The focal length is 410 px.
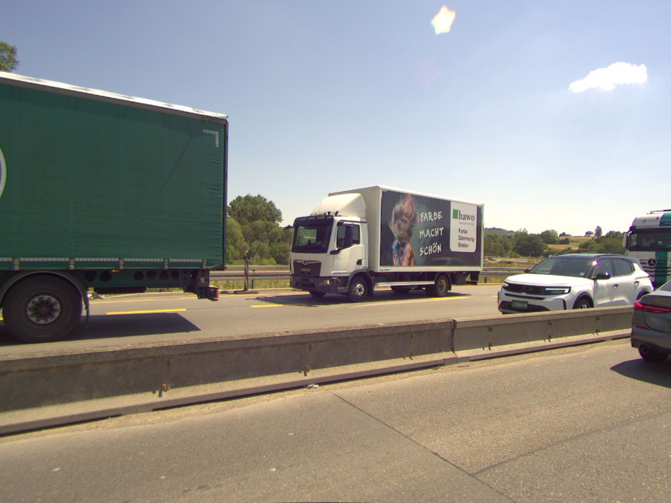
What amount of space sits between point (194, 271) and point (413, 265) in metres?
8.30

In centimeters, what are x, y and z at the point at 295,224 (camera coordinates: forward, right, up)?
(1370, -132, 86)

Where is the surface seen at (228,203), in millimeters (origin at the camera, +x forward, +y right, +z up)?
(7841, -2045, 878)

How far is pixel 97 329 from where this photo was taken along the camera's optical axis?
7268mm

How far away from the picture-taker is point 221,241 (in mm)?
7782

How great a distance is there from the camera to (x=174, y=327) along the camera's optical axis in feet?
24.9

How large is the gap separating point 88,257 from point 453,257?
1257 centimetres

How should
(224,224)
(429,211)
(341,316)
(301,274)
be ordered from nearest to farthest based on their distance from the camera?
1. (224,224)
2. (341,316)
3. (301,274)
4. (429,211)

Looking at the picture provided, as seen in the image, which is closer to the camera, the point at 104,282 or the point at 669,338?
the point at 669,338

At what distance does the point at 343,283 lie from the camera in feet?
40.8

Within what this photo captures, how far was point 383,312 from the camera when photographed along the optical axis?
33.4ft

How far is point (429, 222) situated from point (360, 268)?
11.8 ft

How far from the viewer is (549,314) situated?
22.9ft

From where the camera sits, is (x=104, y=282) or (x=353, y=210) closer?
(x=104, y=282)

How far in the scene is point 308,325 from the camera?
813 cm

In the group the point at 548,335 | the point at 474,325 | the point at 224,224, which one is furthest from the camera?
the point at 224,224

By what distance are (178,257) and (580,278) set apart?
8.27 metres

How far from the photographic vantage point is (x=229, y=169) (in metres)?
7.90

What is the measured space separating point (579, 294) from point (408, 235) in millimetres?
6079

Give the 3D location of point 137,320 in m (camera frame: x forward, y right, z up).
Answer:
(8.37, -4.05, -1.36)

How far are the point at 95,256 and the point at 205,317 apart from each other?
2.76 m

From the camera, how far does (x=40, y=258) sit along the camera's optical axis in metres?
6.31

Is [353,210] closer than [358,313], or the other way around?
[358,313]
